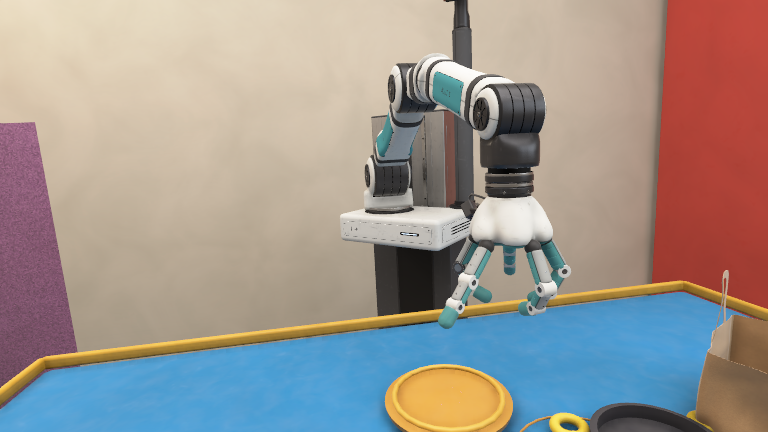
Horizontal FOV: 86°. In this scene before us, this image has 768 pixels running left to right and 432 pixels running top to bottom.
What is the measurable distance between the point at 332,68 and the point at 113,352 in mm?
1452

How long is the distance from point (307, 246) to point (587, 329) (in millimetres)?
1363

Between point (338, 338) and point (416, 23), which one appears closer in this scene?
point (338, 338)

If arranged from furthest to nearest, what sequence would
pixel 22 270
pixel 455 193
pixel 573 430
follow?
pixel 22 270
pixel 455 193
pixel 573 430

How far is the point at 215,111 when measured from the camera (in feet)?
6.147

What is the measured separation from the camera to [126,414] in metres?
0.760

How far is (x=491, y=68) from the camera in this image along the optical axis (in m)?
2.062

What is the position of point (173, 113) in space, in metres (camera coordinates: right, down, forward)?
(-0.943, -0.459, 1.845)

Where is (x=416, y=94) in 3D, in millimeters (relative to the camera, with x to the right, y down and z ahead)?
(61, -228, 774)

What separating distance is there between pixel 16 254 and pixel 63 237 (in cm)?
20.6

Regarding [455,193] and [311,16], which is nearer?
[455,193]

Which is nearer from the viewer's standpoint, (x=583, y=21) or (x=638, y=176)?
(x=583, y=21)

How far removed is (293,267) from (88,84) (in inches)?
46.95

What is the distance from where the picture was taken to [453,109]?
61.4 cm

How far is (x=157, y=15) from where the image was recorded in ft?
5.827

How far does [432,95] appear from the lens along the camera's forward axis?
2.271 ft

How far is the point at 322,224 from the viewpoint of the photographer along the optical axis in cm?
203.6

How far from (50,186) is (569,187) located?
250.5cm

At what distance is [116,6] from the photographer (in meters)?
1.745

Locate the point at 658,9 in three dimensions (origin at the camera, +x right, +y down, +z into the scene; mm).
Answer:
(1444, -1086, 2167)

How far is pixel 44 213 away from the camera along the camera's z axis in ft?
5.963

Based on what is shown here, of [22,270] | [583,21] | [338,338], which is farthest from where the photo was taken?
[583,21]

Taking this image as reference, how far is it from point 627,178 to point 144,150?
2.467 m
